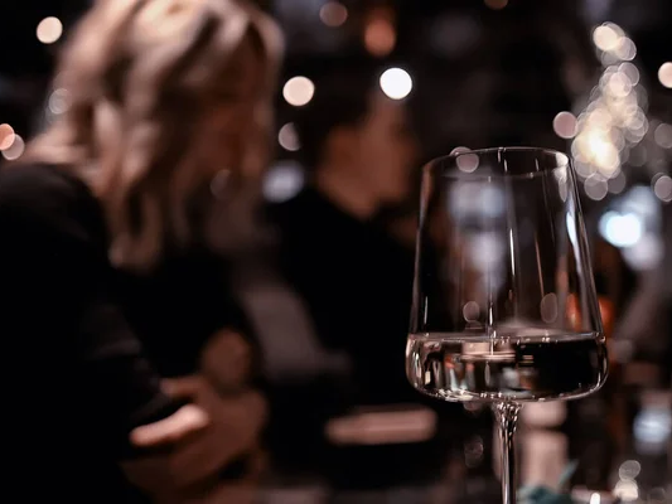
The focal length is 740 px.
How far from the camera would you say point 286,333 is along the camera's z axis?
1744mm

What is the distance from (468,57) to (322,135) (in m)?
0.50

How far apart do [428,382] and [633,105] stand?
134cm

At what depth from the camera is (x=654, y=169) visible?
2.33 metres

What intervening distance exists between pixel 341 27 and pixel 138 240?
1.29 meters

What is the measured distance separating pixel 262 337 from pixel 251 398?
1.19ft

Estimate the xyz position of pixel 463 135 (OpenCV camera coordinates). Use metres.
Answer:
(0.40, -0.36, 2.31)

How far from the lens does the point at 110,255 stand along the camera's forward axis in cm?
77

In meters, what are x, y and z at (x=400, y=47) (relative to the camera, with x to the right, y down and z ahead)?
(0.19, -0.59, 2.13)

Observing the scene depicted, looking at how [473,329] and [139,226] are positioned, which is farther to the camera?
[139,226]

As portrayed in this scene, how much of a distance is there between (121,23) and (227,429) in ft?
1.82

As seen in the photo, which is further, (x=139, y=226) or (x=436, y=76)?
(x=436, y=76)

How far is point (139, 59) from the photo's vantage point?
829mm

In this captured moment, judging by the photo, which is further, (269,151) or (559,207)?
(269,151)

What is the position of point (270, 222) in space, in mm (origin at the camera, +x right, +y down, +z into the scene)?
(-176, -80, 1985)

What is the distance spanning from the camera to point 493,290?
0.44 metres

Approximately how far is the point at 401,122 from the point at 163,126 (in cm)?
145

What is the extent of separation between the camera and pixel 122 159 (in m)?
0.81

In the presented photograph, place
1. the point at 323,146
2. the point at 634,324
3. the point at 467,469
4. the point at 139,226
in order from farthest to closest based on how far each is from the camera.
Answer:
the point at 323,146
the point at 634,324
the point at 139,226
the point at 467,469

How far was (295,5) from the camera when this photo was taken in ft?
5.64

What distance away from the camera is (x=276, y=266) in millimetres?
1866

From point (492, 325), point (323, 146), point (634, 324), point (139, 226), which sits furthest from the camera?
point (323, 146)

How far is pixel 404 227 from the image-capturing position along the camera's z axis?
6.93 ft
